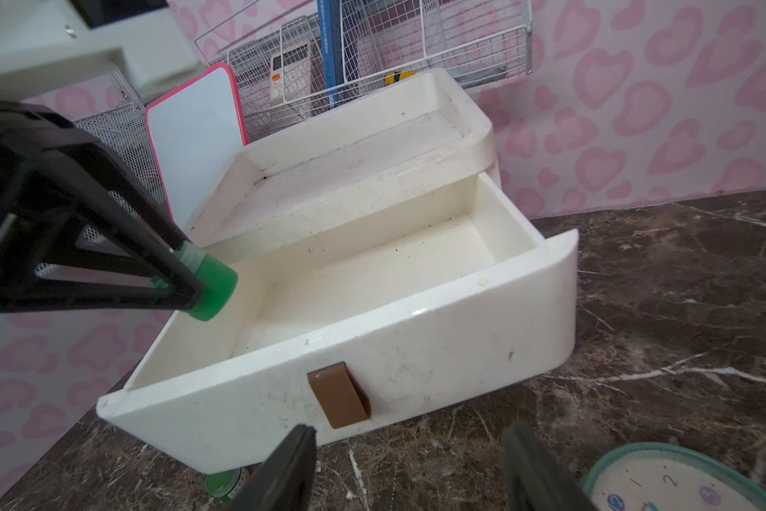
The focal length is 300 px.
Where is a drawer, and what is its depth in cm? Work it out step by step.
Location: (429, 293)
Opposite edges: (97, 405), (576, 253)
Apparent size = sqrt((576 - 97)^2 + (405 - 253)^2) = 503 px
Real size: about 25.7 cm
Depth = focal length * real size / apparent size = 300 * 25.7 / 503 = 15.3 cm
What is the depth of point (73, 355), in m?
0.578
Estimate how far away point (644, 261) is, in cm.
40.2
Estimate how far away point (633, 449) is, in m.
0.229
